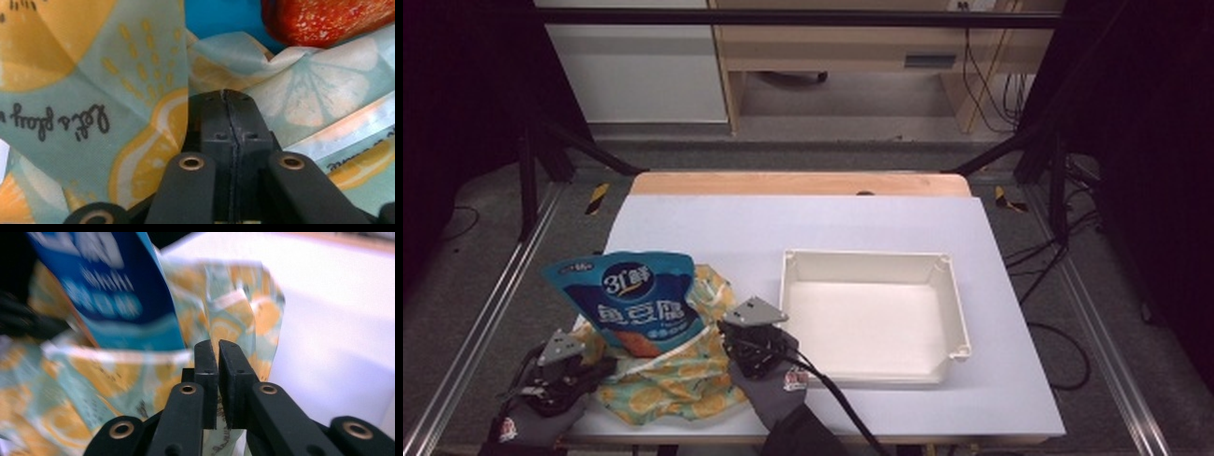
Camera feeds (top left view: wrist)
What's the z-distance of pixel (200, 164) from the camera? Give it in centimeters. -> 7.2 cm
If I drew a straight line from pixel (198, 149) to the lemon-print bag at (108, 63), how long would it be? Give it in centimeters. -> 3.8 cm
How far would I have to move to get from pixel (194, 177) to pixel (333, 94) in a straight line? Give it in centimeters. -> 8.5 cm
Depth of the lemon-print bag at (108, 63) from the viewer? Give it in centimeters. -> 6.8 cm
Need depth of pixel (198, 149) from the camera. Give it in centimeters. -> 9.1 cm
Identify whichever of pixel (333, 94) and pixel (174, 129) lies farther from the camera. -> pixel (333, 94)
